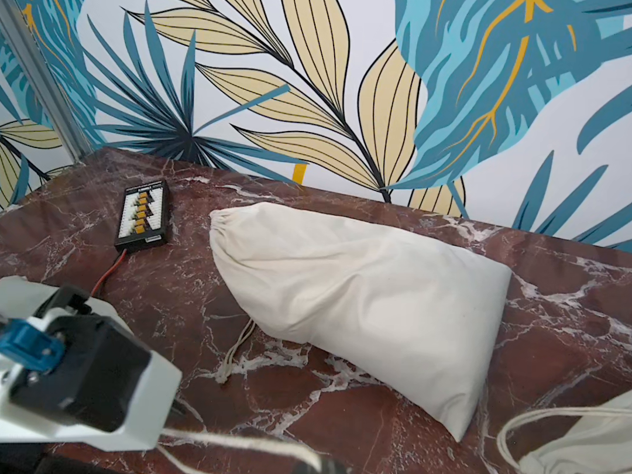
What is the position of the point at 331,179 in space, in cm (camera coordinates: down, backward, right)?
(-8.1, -61.4, 2.3)

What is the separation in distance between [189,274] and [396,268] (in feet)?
0.953

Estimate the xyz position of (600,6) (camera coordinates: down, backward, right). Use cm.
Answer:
(-19.8, -37.3, 26.3)

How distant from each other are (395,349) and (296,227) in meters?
0.136

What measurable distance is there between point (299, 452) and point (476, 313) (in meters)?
0.187

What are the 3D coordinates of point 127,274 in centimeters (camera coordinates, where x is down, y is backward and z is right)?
(4.8, -52.3, -25.1)

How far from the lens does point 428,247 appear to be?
362 mm

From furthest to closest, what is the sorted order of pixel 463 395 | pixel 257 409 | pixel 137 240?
1. pixel 137 240
2. pixel 257 409
3. pixel 463 395

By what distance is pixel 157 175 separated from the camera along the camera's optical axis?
0.708 m

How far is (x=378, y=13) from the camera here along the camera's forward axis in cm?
45.6

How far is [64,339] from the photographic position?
0.150m

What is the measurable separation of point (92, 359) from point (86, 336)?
12mm

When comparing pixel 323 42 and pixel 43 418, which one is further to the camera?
pixel 323 42

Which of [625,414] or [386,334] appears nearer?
[625,414]

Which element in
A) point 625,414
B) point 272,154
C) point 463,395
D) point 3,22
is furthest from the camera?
point 3,22

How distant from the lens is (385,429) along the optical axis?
338mm

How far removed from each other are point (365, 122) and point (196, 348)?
1.120ft

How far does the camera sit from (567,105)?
426 millimetres

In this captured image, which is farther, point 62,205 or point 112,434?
point 62,205

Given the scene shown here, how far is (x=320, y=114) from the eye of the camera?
1.832 ft

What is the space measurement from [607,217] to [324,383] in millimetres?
382

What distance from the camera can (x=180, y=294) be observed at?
0.485 metres

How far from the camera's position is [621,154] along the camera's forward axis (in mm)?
427
